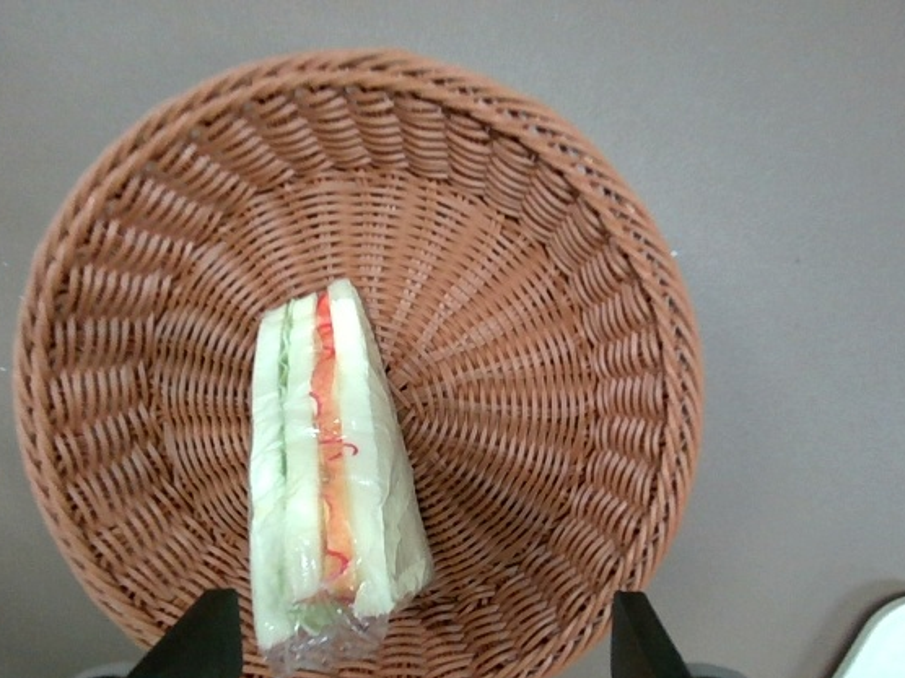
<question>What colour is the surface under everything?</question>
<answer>Grey</answer>
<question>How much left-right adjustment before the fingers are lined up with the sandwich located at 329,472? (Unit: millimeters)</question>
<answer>41 mm to the left</answer>
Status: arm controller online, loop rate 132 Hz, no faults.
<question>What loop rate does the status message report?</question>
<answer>132 Hz</answer>
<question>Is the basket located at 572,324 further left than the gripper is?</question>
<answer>no</answer>
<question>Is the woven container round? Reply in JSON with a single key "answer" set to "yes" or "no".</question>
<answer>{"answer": "yes"}</answer>
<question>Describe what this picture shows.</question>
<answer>A plastic-wrapped sandwich lies in a round woven basket on a grey surface, with dark gripper fingers at the bottom edge.</answer>
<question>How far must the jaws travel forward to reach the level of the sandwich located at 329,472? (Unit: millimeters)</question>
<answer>69 mm</answer>
